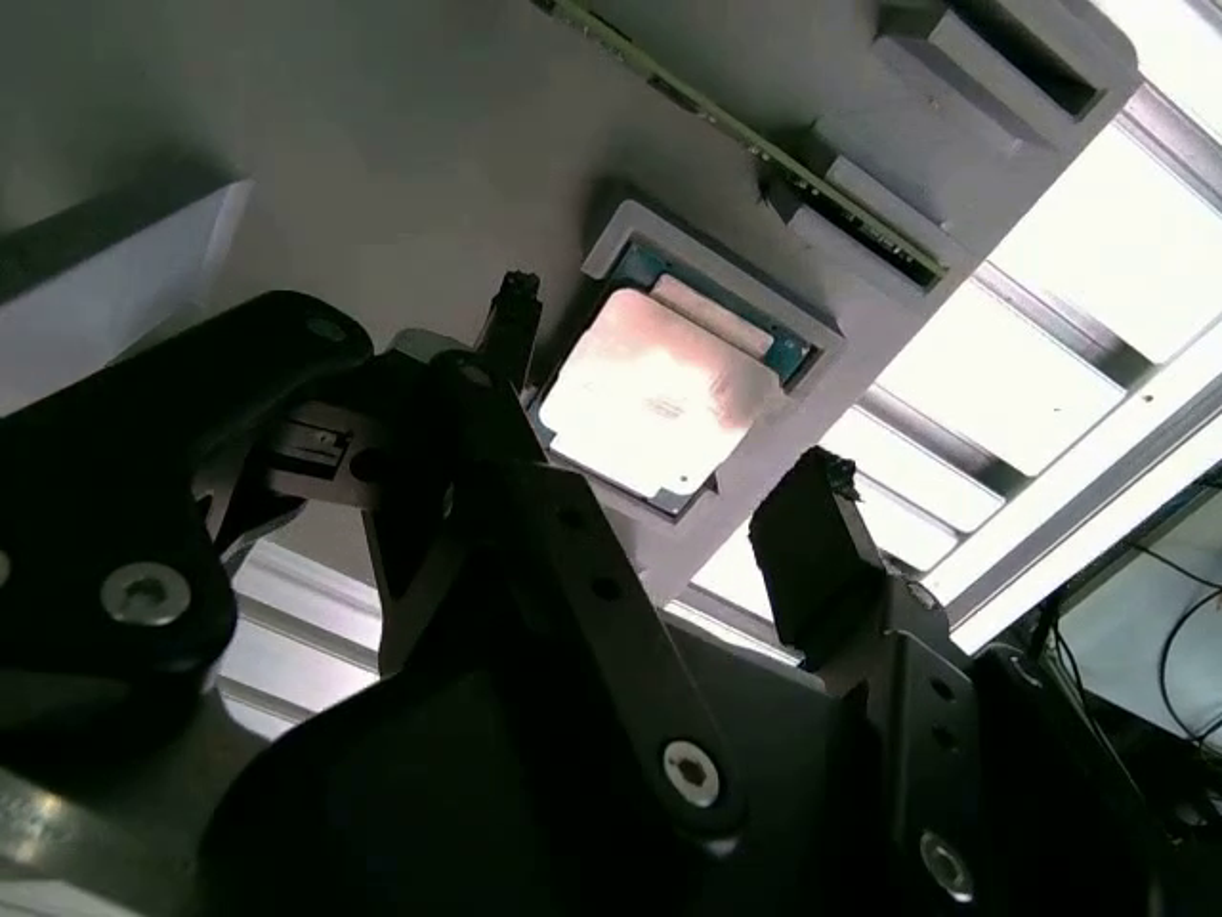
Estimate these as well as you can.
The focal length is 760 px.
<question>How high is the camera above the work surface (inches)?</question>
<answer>6.5 inches</answer>
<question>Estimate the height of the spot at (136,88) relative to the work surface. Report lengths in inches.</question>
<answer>0.0 inches</answer>
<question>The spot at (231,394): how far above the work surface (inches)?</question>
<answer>3.5 inches</answer>
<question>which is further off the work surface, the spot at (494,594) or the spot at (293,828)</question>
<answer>the spot at (293,828)</answer>
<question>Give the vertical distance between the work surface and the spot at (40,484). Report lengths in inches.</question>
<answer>4.4 inches</answer>
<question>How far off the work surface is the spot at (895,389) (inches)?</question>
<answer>0.0 inches</answer>
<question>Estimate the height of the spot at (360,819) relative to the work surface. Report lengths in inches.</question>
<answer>5.2 inches</answer>
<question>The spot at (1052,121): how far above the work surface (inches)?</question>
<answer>1.1 inches</answer>
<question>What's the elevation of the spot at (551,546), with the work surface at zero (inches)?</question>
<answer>4.0 inches</answer>
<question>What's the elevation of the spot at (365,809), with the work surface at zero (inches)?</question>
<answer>5.2 inches</answer>
